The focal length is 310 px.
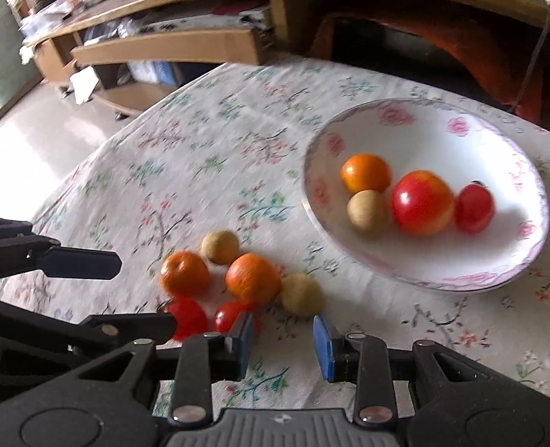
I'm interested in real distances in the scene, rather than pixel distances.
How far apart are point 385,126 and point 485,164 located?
92mm

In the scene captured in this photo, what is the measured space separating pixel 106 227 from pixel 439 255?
0.267 metres

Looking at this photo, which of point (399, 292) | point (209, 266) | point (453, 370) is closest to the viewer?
point (453, 370)

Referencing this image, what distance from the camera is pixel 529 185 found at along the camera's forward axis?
180 millimetres

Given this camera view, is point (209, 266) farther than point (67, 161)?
No

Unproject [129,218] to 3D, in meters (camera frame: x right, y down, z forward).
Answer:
(-0.127, -0.006, 0.259)

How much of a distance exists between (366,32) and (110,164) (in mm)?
382

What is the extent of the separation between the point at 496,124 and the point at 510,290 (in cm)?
19.2

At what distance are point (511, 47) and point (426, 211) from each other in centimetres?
41.5

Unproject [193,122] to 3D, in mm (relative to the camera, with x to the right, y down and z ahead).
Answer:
(-90, -113, 332)

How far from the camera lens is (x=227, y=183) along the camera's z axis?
10.49 inches

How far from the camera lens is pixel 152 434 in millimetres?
45

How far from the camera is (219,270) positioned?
21.6cm

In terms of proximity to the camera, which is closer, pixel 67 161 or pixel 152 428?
pixel 152 428

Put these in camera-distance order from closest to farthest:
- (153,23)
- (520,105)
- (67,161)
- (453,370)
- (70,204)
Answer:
(453,370) < (70,204) < (520,105) < (153,23) < (67,161)

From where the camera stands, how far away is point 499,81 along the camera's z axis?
0.317 metres

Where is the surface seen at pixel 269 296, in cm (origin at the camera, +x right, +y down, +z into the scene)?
(-0.3, 4.2, 18.0)

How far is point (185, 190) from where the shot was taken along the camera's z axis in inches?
10.61

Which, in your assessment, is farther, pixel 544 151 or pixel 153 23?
pixel 153 23

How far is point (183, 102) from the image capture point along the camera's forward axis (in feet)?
1.188

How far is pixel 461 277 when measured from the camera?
0.162 metres

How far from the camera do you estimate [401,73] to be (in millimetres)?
377

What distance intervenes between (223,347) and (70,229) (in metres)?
0.245
